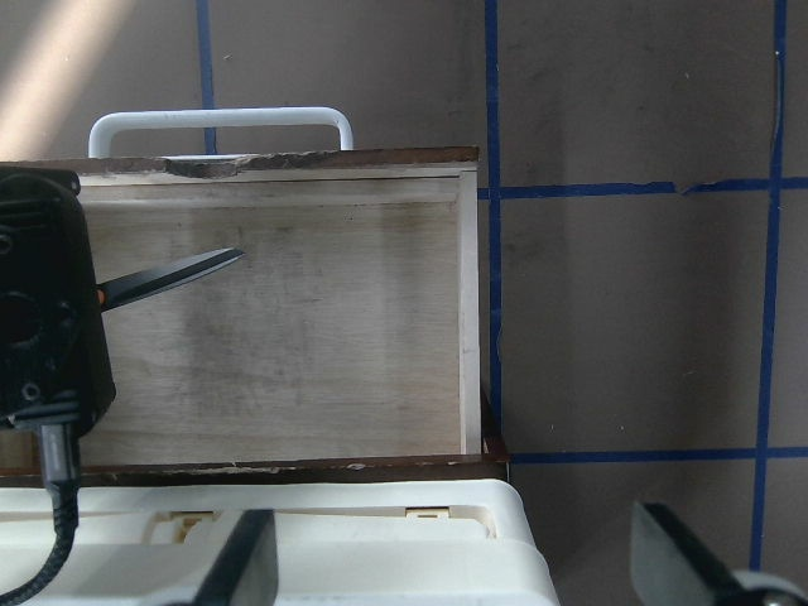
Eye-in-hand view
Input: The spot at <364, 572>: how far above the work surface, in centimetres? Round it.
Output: 29
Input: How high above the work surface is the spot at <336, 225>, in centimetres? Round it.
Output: 11
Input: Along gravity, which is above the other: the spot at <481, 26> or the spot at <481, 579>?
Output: spot at <481, 579>
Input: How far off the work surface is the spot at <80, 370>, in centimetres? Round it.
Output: 32
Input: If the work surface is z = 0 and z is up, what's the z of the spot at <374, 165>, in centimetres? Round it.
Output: 17
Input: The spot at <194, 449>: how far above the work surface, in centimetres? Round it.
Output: 13
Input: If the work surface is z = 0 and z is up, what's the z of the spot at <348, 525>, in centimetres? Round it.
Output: 25
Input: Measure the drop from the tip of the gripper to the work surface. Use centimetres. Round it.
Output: 36
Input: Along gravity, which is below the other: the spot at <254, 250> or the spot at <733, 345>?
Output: spot at <733, 345>
